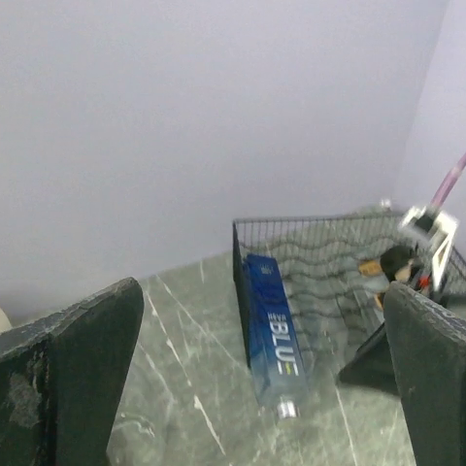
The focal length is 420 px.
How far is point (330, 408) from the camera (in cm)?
62.8
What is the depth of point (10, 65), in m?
0.510
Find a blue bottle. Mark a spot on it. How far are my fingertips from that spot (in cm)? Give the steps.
Where the fingertips would meet: at (262, 285), depth ≈ 14.9 cm
Blue bottle: at (279, 378), depth ≈ 57.0 cm
Ahead = object depth − fingertip depth = 57.0 − 14.9 = 42.1 cm
Right of the fingertips ≈ 0.6 cm
Down from the fingertips ≈ 17.6 cm
Total distance = √(ahead² + right² + down²) = √(42.1² + 0.6² + 17.6²) = 45.6 cm
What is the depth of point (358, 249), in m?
0.921
